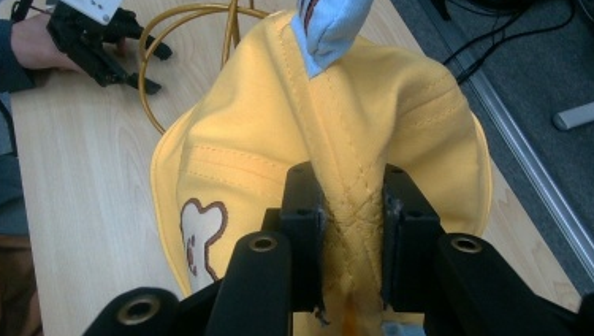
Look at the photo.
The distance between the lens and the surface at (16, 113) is 474 millimeters.
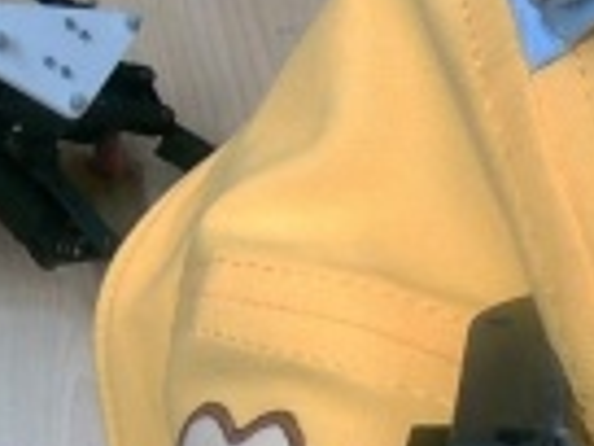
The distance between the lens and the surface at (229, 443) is 115 millimeters.
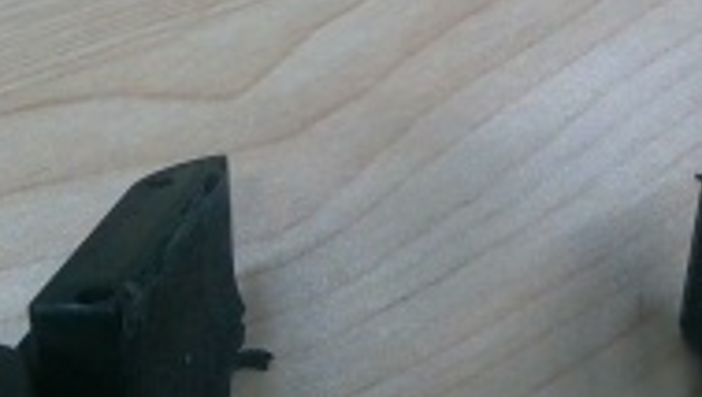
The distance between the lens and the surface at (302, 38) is 165 millimeters.
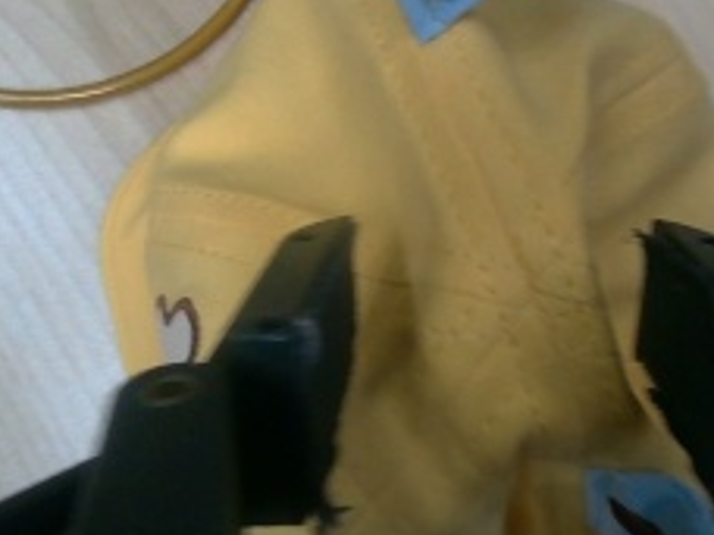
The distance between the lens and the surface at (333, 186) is 112 millimeters.
